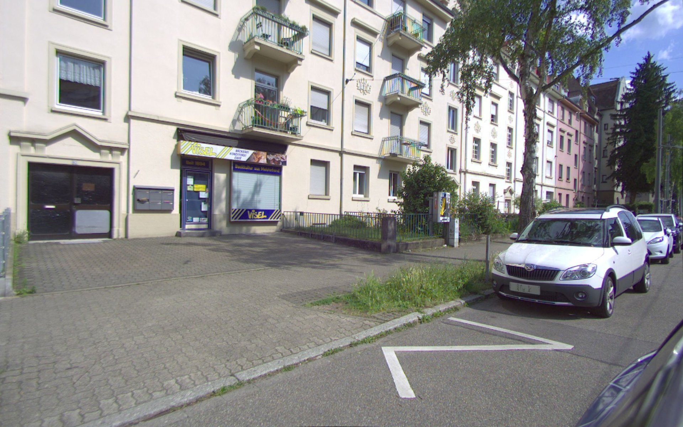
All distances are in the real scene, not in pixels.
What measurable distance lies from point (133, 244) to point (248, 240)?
3468 millimetres

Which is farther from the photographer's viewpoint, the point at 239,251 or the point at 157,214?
the point at 157,214

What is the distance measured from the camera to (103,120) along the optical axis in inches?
428

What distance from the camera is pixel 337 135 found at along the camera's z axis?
1720cm

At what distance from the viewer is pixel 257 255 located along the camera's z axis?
953 centimetres

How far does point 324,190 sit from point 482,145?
1617 cm

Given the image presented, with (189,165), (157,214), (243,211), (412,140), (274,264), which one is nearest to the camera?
(274,264)

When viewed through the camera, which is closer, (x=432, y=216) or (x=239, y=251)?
(x=239, y=251)

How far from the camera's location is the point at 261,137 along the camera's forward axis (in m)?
14.4

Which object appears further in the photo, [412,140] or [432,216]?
[412,140]

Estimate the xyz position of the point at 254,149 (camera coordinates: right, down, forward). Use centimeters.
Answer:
(-331, -230, 1419)

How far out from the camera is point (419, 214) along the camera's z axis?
1421cm

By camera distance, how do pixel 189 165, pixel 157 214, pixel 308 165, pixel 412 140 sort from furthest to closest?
1. pixel 412 140
2. pixel 308 165
3. pixel 189 165
4. pixel 157 214

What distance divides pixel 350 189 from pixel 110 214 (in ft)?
33.9

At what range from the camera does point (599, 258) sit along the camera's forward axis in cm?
517

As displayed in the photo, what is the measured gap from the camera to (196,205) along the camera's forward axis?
42.5 feet

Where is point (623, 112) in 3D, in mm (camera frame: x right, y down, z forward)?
(38299, -12460, 47138)

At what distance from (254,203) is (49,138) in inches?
258

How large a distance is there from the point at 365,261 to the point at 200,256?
4.22 metres

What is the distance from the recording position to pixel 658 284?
7424 mm

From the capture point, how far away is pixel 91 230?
10.9m

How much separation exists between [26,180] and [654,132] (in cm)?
5873

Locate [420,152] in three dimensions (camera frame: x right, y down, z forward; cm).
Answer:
(515, -340, 2174)
